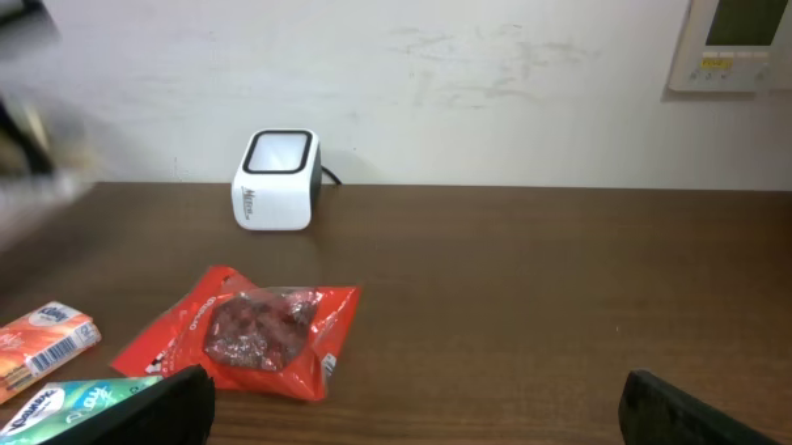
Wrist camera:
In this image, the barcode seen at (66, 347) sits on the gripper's left.
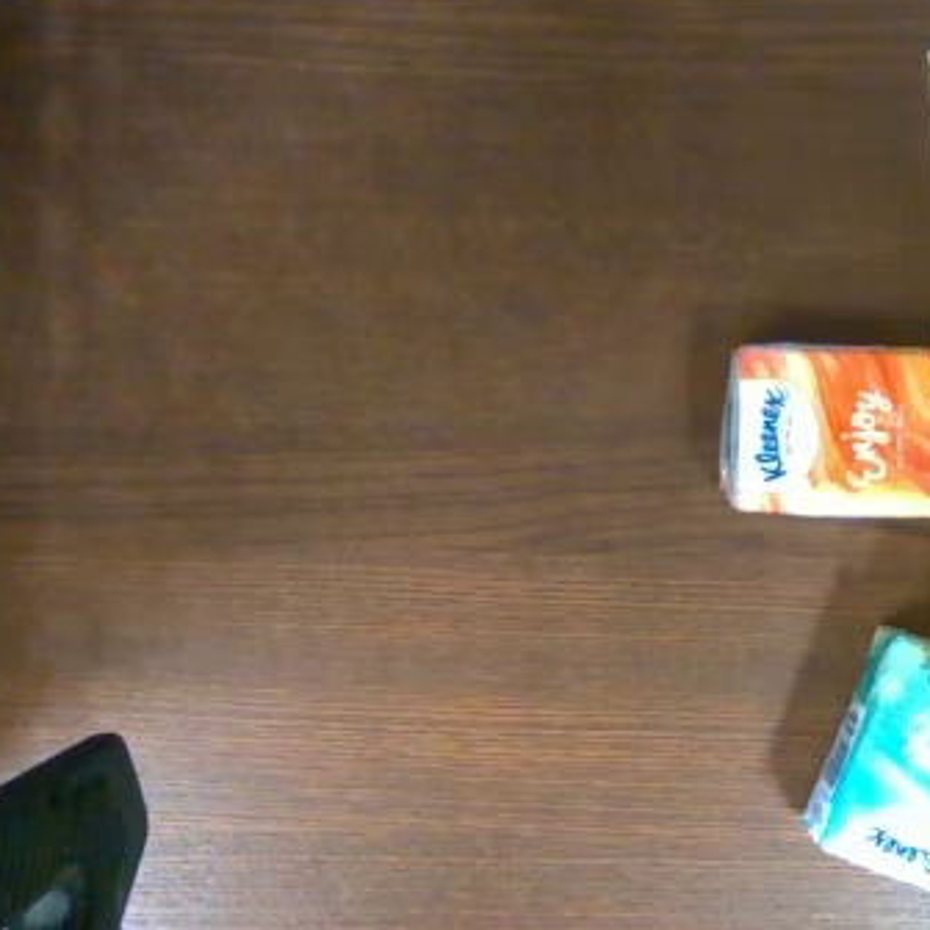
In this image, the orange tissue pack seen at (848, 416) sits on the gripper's right.
